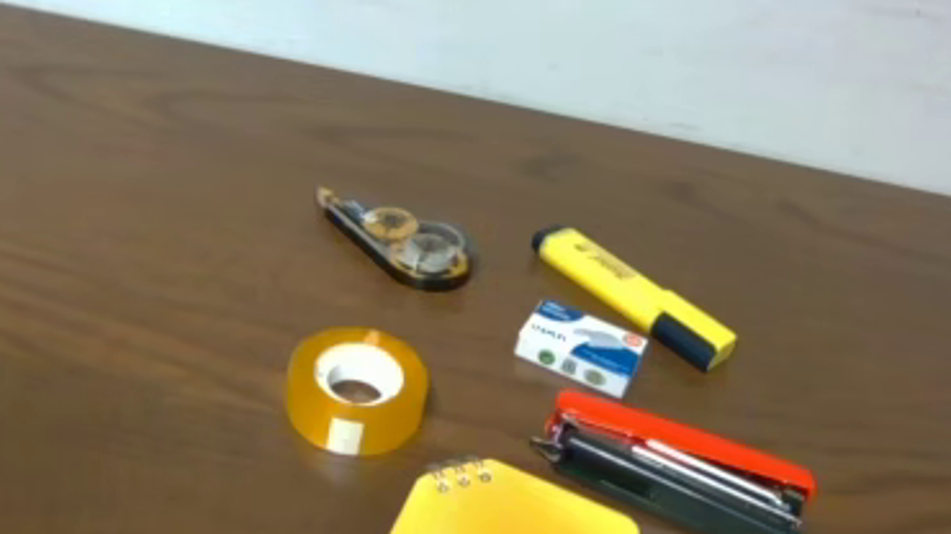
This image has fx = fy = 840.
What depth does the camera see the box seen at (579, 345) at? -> Depth: 36.7 centimetres.
